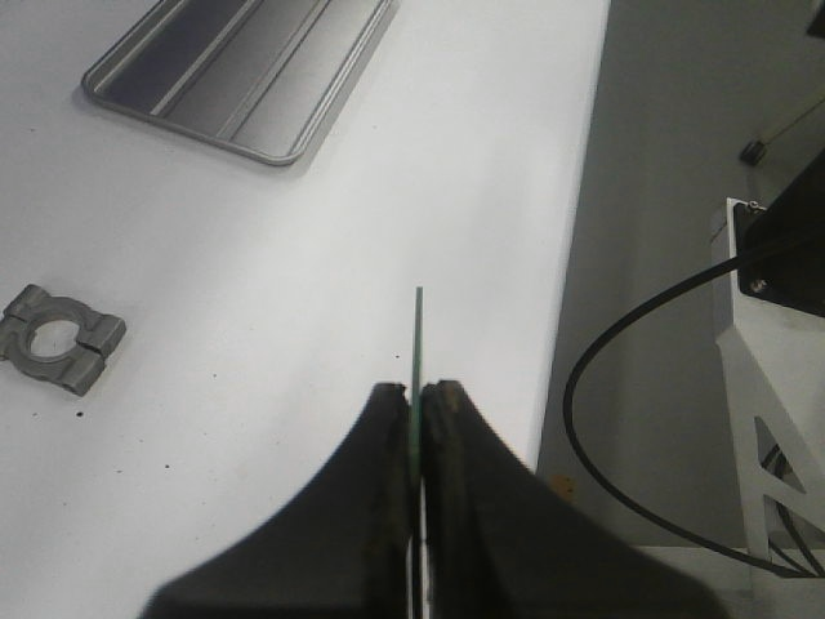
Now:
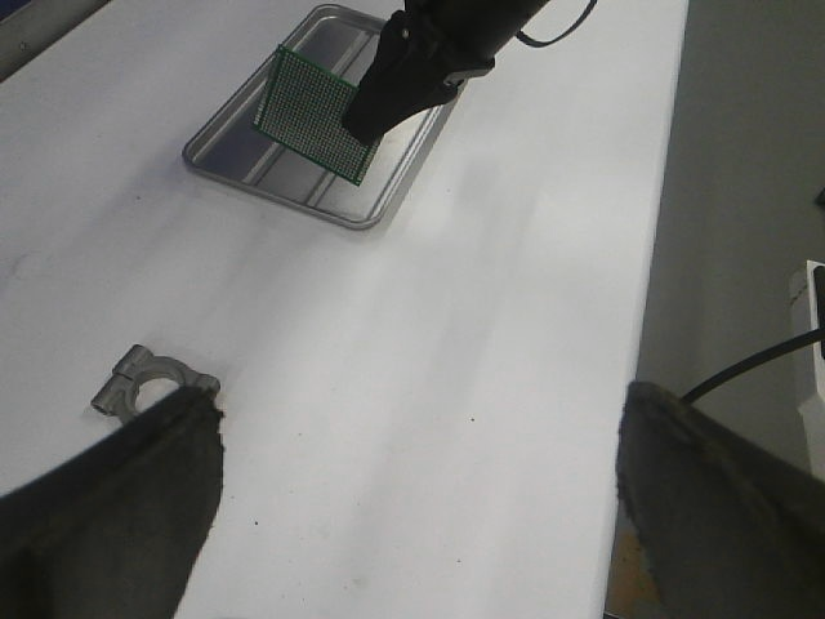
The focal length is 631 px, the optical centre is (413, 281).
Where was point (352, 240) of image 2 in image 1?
[271, 177]
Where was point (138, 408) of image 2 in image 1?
[34, 351]
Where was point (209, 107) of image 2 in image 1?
[112, 35]
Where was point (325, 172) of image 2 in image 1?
[244, 101]
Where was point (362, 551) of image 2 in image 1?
[281, 489]
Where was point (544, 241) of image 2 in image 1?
[472, 179]
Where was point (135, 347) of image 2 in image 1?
[30, 287]
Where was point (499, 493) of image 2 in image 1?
hidden
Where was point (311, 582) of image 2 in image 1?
[226, 522]
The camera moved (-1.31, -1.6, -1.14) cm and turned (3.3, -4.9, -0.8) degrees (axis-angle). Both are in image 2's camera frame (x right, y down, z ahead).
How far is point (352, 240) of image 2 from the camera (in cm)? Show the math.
Same point in image 1: (271, 177)
Lens distortion: small
Corrected for the turn = (271, 177) rotated by (-3.3, 4.9, 0.8) degrees = (329, 214)
Disparity in y = 214 - 240 = -26 px
Pixels from centre = 214 - 281 = -67 px
Depth = (focal length · move down - pixels from centre · move ahead) / disparity = (631 · (-1.6) - (-67) · (-1.14)) / (-26) = (-1009.6 - 76.38) / (-26) = -1085.98 / (-26) = 41.8 cm
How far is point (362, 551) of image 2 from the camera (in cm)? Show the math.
Same point in image 1: (281, 489)
Lens distortion: small
Corrected for the turn = (281, 489) rotated by (-3.3, 4.9, 0.8) degrees = (331, 525)
Disparity in x = 331 - 362 = -31 px
Pixels from centre = 331 - 413 = -82 px
Depth = (focal length · move right - pixels from centre · move ahead) / disparity = (631 · (-1.31) - (-82) · (-1.14)) / (-31) = (-826.61 - 93.48) / (-31) = -920.09 / (-31) = 29.7 cm
